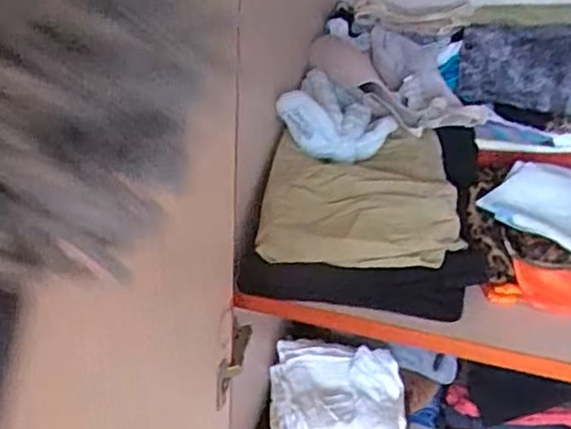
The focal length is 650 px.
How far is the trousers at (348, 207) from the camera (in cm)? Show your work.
Edges: (254, 241), (466, 243)
True size ≈ 24.7 cm
Apparent size = √((466 - 254)² + (243 - 241)²) = 212 px
Distance from the camera = focal length × true size / apparent size = 650 × 24.7 / 212 = 75.7 cm
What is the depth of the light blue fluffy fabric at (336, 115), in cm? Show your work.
Edges: (286, 92), (370, 157)
True size ≈ 13.5 cm
Apparent size = √((370 - 286)² + (157 - 92)²) = 106 px
Distance from the camera = focal length × true size / apparent size = 650 × 13.5 / 106 = 82.8 cm
